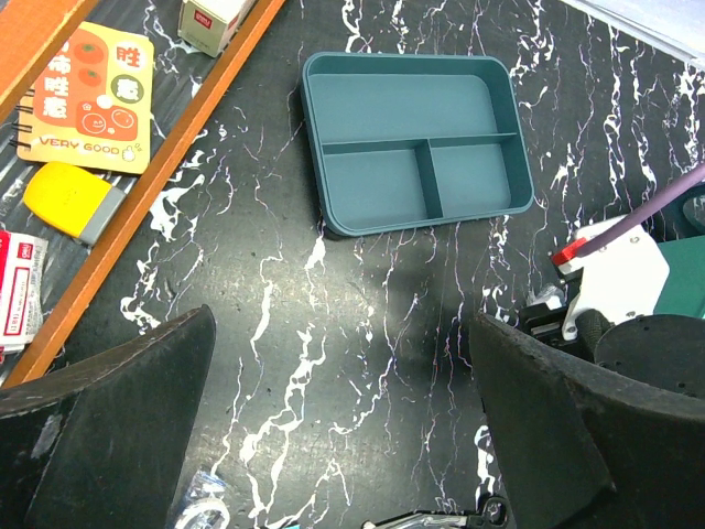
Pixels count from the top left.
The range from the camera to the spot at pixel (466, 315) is 41.0 centimeters.
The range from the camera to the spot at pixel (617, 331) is 21.9 centimeters.
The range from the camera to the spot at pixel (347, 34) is 39.8 centimeters.
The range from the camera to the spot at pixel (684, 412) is 6.6 centimeters.
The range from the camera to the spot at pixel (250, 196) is 35.1 centimeters.
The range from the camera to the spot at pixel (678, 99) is 55.5 centimeters.
